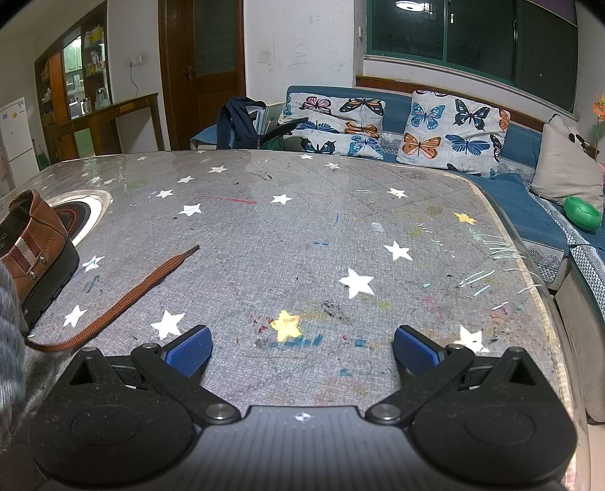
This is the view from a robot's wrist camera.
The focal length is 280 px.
point (287, 284) camera depth: 0.19 meters
farther object (point (388, 60) | point (149, 121)): point (149, 121)
depth gap point (385, 167) vs point (478, 252): 0.16 meters
camera range to point (509, 81): 1.50 meters
point (408, 60) z distance from camera: 1.68 meters
